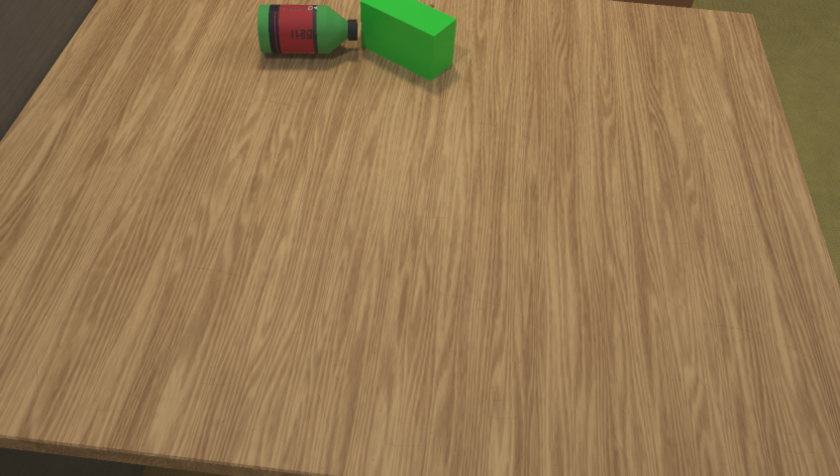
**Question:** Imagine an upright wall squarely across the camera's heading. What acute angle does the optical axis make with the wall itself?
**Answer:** 39 degrees

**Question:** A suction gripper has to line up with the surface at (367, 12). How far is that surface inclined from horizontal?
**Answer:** 90 degrees

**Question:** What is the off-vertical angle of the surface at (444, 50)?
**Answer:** 0 degrees

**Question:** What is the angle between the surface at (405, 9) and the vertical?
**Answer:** 90 degrees

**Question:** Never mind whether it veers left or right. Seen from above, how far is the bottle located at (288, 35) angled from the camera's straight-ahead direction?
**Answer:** 85 degrees

